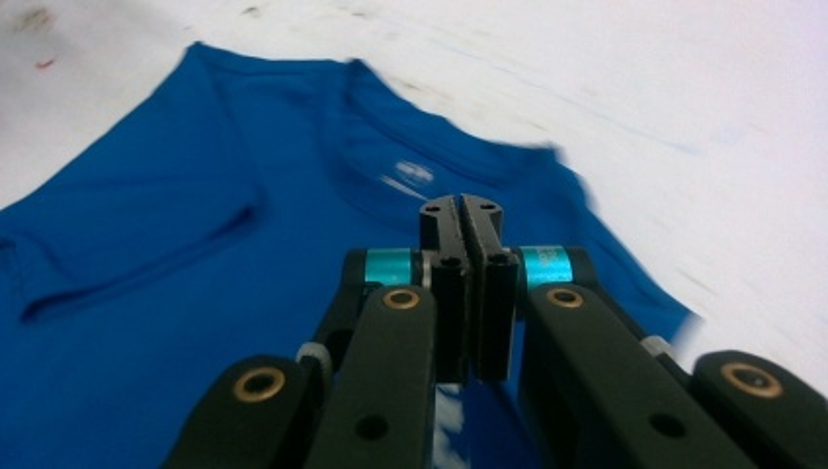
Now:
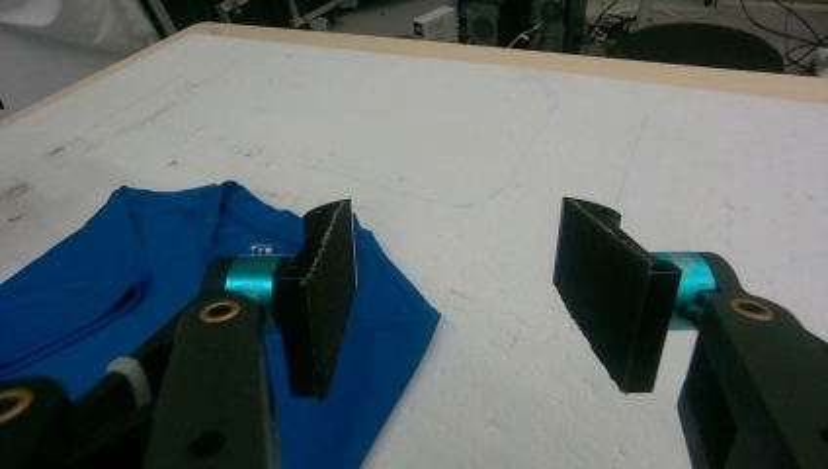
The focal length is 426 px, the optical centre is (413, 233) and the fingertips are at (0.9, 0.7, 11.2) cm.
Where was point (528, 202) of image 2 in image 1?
[771, 155]
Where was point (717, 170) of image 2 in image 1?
out of view
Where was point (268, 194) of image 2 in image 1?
[401, 82]
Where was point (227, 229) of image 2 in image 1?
[356, 130]
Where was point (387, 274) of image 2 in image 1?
[595, 235]
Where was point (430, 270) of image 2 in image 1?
[652, 239]
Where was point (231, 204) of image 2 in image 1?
[355, 92]
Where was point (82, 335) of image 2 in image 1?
[190, 261]
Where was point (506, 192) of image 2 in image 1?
[739, 135]
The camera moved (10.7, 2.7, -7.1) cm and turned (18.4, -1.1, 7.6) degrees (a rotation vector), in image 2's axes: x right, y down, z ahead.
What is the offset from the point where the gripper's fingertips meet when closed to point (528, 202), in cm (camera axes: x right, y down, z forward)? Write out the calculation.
Same point in image 1: (771, 155)
Lens distortion: small
With the camera's turn undone = (771, 155) rotated by (-18.4, 1.1, -7.6) degrees = (772, 245)
Shift in x = 772 - 528 = 244 px
Pixels from centre = 772 - 413 = 359 px
Depth = (focal length * move right - pixels from centre * move ahead) / shift = (426 * 10.7 - 359 * (-7.1)) / 244 = (4558.2 - (-2548.9)) / 244 = 7107.1 / 244 = 29.1 cm
Right of the camera = (x - centre x) * depth / focal length = (528 - 413) * 29.1 / 426 = 7.9 cm
Down from the camera = (y - centre y) * depth / focal length = (202 - 233) * 29.1 / 426 = -2.1 cm
Offset = (right, down, depth) - fingertips = (7.9, -2.1, 29.1) - (0.9, 0.7, 11.2) = (7.0, -2.8, 17.9) cm
If I closed now, would that point be between the fingertips? no
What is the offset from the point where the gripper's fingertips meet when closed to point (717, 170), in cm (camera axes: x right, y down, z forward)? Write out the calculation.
Same point in image 1: out of view, so can't triangulate
Depth ~ 27.7 cm
Right of the camera ~ 20.0 cm
Down from the camera ~ -4.1 cm
Offset = (right, down, depth) - fingertips = (20.0, -4.1, 27.7) - (0.9, 0.7, 11.2) = (19.1, -4.8, 16.5) cm
If I closed now, would that point be between the fingertips? no
